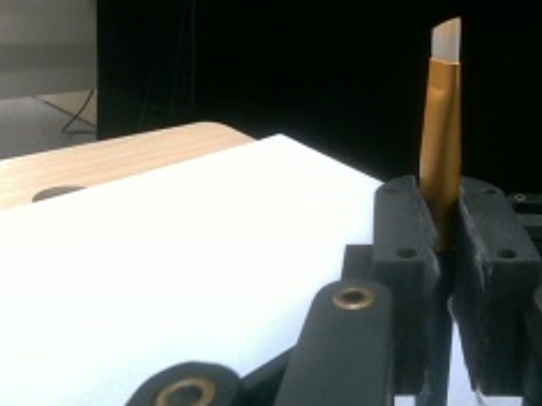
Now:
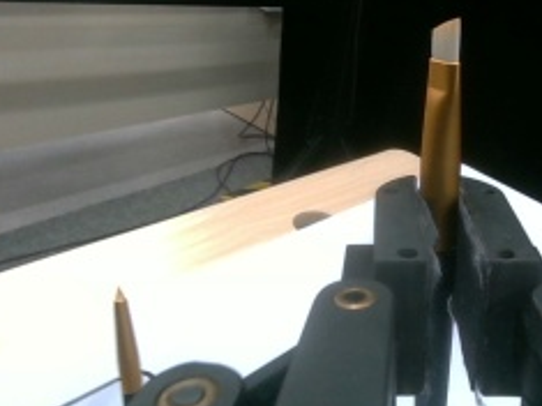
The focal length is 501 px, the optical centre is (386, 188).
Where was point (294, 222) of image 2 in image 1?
[34, 197]
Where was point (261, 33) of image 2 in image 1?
[81, 9]
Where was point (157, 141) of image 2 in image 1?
out of view
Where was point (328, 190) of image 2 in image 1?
[102, 162]
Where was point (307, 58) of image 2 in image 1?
[134, 36]
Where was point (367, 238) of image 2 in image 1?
[132, 214]
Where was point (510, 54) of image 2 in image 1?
[360, 37]
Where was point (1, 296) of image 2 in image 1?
out of view
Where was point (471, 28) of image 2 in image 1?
[319, 10]
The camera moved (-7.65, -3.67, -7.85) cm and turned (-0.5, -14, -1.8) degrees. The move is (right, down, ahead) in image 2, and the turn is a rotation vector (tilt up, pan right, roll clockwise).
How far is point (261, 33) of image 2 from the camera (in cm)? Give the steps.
Same point in image 1: (81, 9)
Lens distortion: small
Corrected for the turn = (81, 9) rotated by (0.5, 14, 1.8) degrees = (234, 16)
Parallax in x = 234 - 261 = -27 px
Pixels from centre = 234 - 386 = -152 px
Depth = (focal length * move right - pixels from centre * move ahead) / parallax = (501 * (-7.65) - (-152) * (-7.85)) / (-27) = (-3832.65 - 1193.2) / (-27) = -5025.85 / (-27) = 186.1 cm
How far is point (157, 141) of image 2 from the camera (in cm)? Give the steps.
Same point in image 1: out of view, so can't triangulate
Estimated depth ~ 191.8 cm
